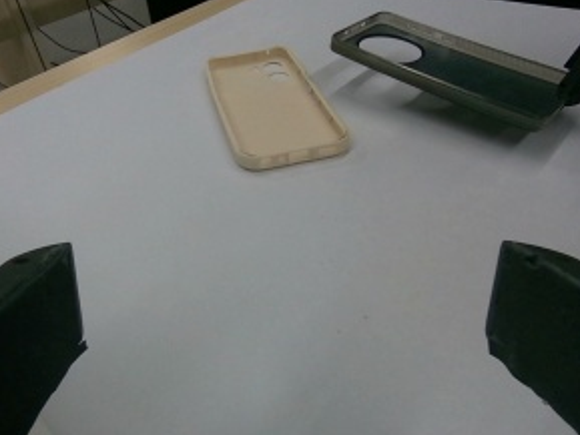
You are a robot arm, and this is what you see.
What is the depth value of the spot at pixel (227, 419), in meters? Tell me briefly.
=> Somewhere near 0.176 metres.
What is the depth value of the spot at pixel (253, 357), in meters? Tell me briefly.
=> Somewhere near 0.197 metres.
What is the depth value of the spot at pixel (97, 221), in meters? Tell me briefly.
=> Somewhere near 0.262 metres.
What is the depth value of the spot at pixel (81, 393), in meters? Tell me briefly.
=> Somewhere near 0.182 metres.
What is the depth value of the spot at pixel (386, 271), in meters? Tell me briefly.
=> Somewhere near 0.233 metres.
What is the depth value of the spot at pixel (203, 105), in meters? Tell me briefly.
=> Somewhere near 0.366 metres.
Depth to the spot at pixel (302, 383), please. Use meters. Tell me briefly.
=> Approximately 0.188 metres.
